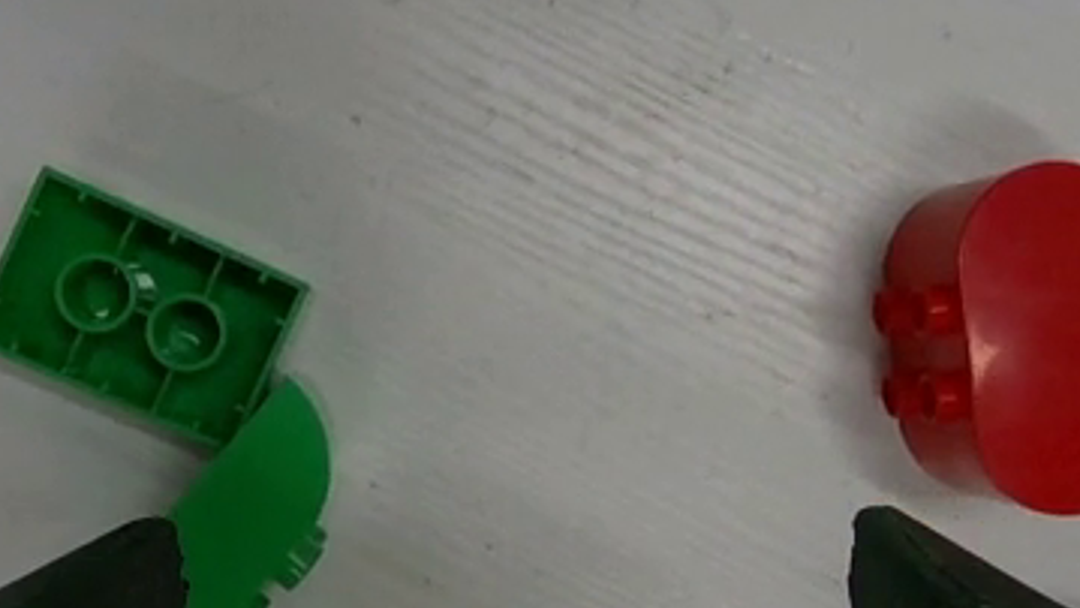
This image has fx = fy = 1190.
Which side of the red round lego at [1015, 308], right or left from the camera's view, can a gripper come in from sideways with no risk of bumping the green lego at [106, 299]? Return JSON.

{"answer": "right"}

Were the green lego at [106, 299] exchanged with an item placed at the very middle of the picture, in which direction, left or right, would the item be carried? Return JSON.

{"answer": "left"}

